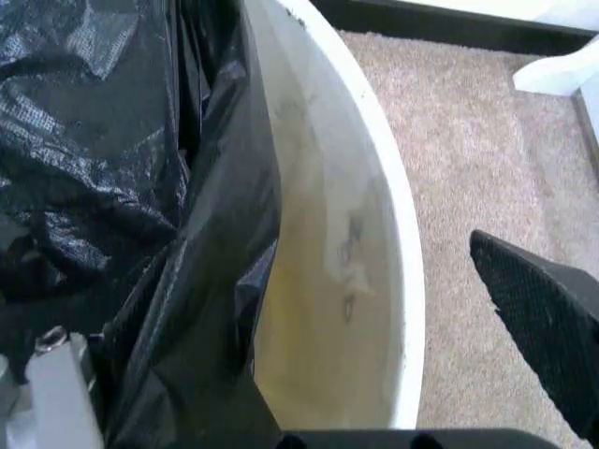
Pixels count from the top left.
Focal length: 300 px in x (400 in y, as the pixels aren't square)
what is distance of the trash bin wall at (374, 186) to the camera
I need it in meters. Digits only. 0.154
